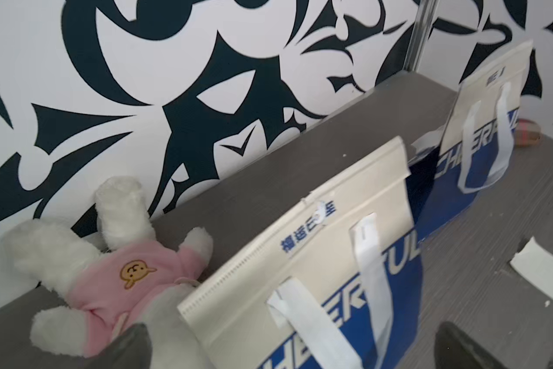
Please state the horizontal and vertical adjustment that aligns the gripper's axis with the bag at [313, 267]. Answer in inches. right 0.8 in and down 2.7 in
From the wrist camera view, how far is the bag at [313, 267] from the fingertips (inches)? 5.0 in
